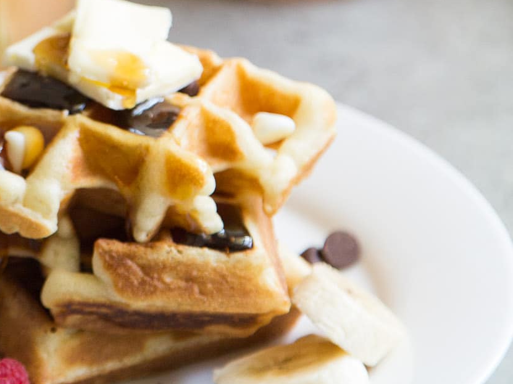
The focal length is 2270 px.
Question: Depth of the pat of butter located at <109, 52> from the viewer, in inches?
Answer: ~22.0 inches

